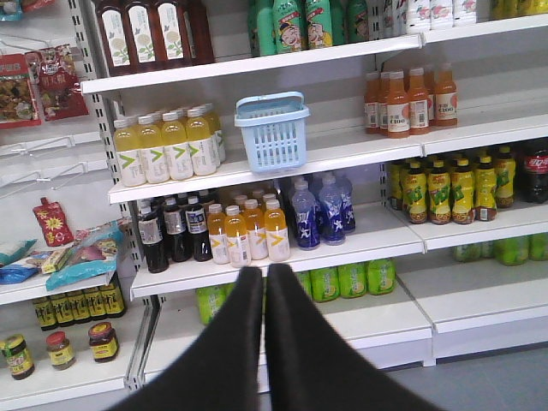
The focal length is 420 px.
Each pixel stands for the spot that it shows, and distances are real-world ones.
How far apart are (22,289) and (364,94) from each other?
1.242 metres

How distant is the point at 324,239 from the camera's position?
1.348m

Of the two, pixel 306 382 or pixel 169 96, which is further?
pixel 169 96

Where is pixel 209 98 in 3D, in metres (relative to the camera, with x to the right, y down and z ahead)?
(-0.189, -0.307, 1.458)

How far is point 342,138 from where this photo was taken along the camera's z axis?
1.422m

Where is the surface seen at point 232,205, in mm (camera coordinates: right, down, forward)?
(-101, 55, 1341)

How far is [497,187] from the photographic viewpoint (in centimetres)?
140.4

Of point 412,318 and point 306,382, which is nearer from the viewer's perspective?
point 306,382

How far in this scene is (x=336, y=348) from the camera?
76 mm

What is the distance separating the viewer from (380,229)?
1.399m

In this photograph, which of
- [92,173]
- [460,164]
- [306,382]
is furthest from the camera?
[92,173]

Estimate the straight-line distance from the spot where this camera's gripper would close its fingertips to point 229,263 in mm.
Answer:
1206

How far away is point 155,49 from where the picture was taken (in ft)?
3.607

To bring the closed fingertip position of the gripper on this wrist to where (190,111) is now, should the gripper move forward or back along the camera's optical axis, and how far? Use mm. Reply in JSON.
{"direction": "forward", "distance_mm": 1027}

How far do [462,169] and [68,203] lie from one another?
1.322 meters

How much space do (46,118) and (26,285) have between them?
52.6 centimetres

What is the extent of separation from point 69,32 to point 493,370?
1683 millimetres

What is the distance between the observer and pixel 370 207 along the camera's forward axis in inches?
62.21

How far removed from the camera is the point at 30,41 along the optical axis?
51.94 inches

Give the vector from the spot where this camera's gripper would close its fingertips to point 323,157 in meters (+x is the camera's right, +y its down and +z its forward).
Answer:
(0.169, -0.115, 1.087)

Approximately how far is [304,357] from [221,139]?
126.4 centimetres

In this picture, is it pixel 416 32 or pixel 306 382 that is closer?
pixel 306 382

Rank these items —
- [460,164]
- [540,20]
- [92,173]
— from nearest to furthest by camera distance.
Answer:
[540,20], [460,164], [92,173]

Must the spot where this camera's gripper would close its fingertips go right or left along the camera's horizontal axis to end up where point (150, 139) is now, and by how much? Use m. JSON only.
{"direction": "left", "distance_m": 0.307}

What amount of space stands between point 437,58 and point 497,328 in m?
0.906

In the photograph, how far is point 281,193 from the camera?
4.645ft

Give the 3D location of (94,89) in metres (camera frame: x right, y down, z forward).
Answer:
(-0.421, -0.245, 1.055)
